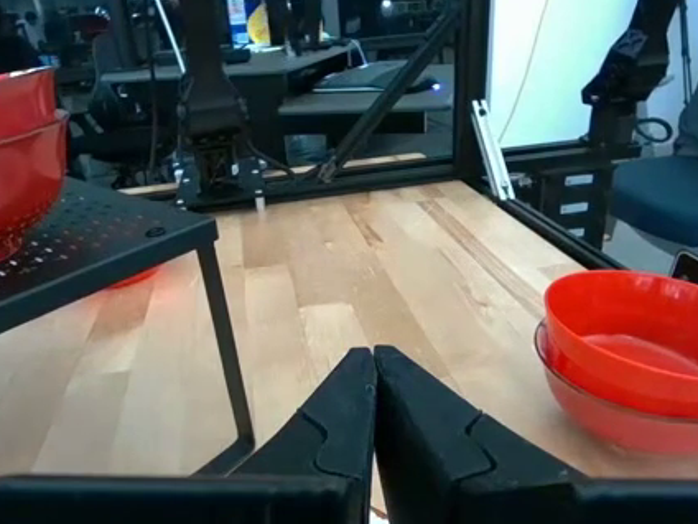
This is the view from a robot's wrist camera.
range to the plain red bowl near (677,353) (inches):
13.0
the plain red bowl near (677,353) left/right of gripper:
right
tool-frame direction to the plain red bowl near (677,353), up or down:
down
